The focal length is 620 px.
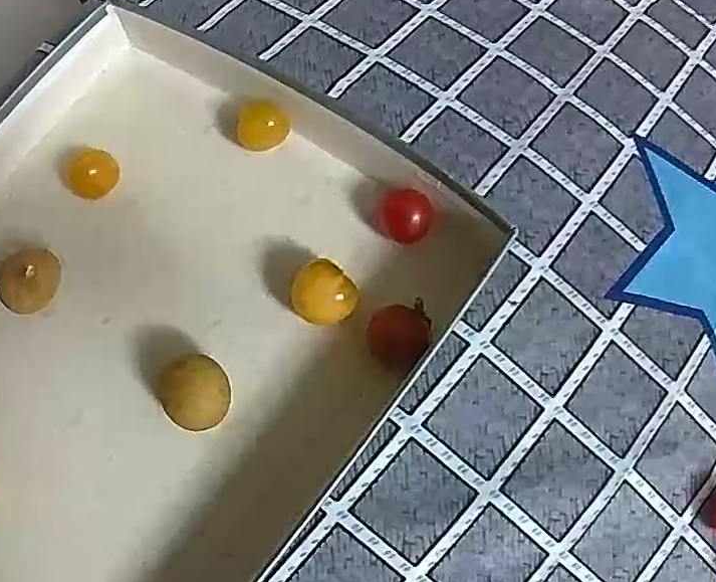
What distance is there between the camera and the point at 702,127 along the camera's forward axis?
278 millimetres

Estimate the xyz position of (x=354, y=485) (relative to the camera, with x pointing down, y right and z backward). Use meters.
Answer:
(0.072, -0.001, -0.223)

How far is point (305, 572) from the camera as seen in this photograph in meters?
0.212

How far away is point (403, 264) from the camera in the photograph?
24.7 cm

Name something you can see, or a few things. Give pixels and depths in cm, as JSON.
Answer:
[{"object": "table", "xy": [410, 1], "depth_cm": 29.3}]

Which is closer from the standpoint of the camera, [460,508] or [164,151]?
[460,508]

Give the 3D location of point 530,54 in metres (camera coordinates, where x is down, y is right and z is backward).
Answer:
(-0.120, 0.086, -0.284)

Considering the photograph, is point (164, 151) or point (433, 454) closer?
point (433, 454)

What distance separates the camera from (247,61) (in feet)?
0.793

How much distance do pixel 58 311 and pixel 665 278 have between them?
261 mm

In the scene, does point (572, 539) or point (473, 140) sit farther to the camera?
point (473, 140)

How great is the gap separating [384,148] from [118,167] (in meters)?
0.112

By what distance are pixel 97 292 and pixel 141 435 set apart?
0.208ft

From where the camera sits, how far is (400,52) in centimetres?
28.2

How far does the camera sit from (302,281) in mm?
223

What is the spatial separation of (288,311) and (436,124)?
109mm

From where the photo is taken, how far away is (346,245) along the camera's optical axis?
0.249 metres

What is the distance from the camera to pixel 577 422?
0.233m
